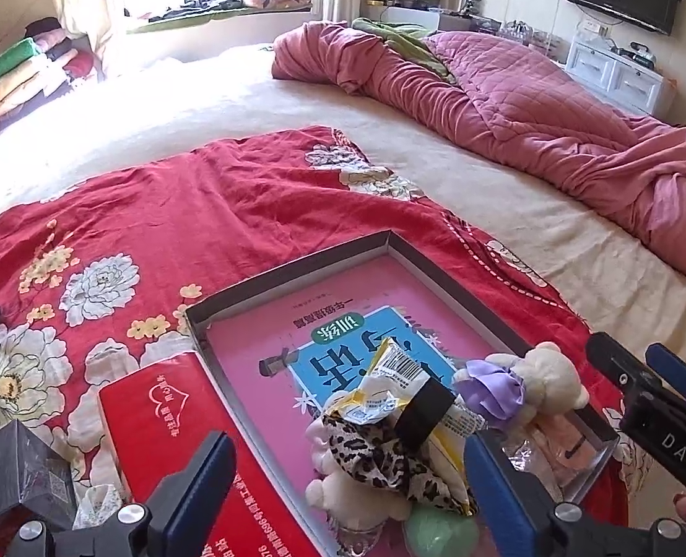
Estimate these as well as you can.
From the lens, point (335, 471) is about 20.0cm away.
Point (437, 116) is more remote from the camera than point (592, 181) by 18.7cm.
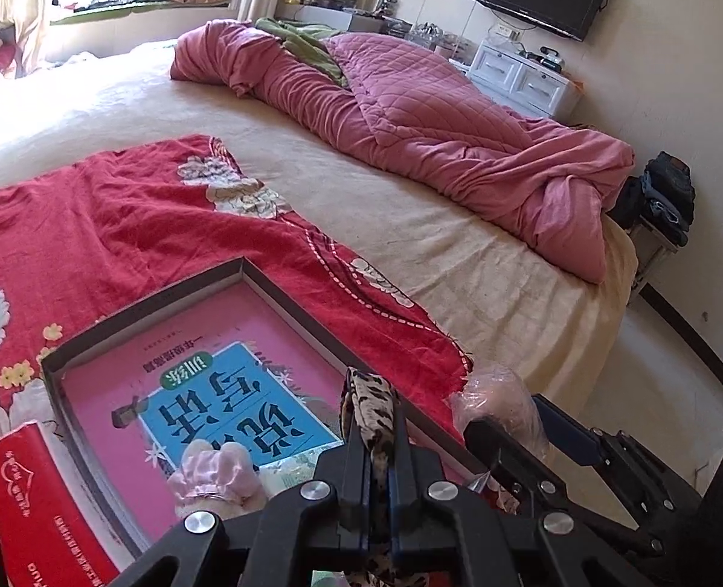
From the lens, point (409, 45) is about 90.0cm away.
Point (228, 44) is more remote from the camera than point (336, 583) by 58.7cm.
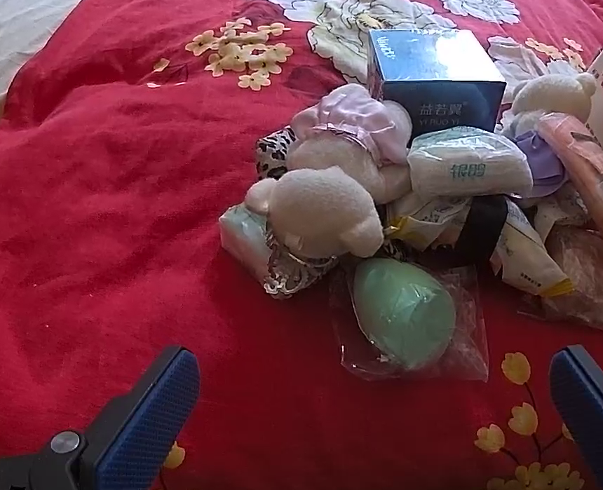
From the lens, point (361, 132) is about 19.2cm away.
